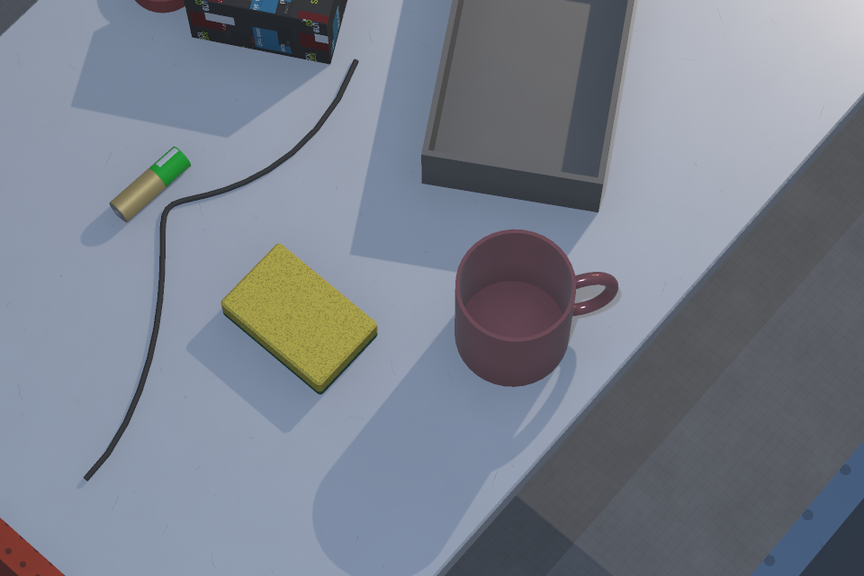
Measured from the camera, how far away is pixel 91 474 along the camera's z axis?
5.760ft

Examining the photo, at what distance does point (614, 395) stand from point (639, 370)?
45mm

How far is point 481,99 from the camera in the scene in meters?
1.873

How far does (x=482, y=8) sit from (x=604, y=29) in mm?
102

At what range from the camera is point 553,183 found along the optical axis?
1802 millimetres

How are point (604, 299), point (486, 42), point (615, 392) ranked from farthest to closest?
1. point (615, 392)
2. point (486, 42)
3. point (604, 299)

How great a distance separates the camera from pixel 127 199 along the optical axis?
182.2 cm

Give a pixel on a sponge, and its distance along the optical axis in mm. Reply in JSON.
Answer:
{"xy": [299, 319], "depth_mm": 1780}

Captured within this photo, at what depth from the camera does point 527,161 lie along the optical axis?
1.852m

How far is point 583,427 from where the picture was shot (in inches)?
108.89

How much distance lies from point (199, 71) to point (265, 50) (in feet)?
0.186

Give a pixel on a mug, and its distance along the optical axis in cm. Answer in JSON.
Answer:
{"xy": [519, 304], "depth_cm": 180.6}

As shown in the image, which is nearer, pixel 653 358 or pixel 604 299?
pixel 604 299

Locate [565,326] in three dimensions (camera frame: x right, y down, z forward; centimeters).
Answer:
(10.0, 2.9, 171.9)

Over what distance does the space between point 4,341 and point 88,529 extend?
0.556 feet

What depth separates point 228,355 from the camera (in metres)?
1.795

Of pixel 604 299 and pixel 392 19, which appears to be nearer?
pixel 604 299

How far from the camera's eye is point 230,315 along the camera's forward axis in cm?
179.1

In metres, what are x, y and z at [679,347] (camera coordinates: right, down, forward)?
(0.302, 0.073, 2.803)
